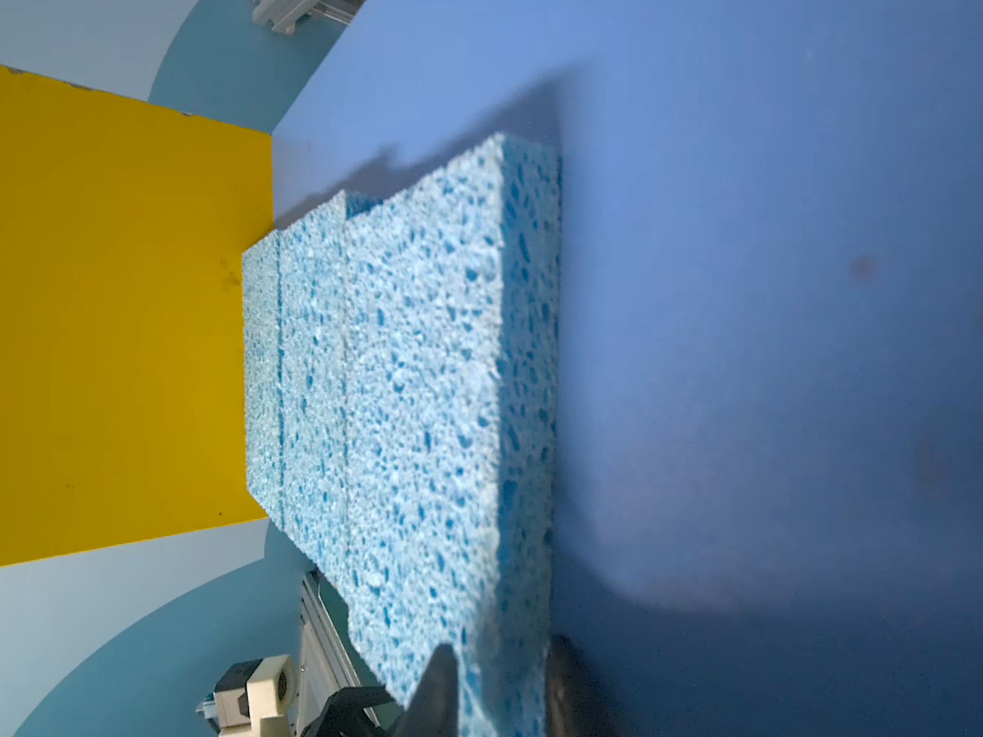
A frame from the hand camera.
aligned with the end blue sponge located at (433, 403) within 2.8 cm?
no

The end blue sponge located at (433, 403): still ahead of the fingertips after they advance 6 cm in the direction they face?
no

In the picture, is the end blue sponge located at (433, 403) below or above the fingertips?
above

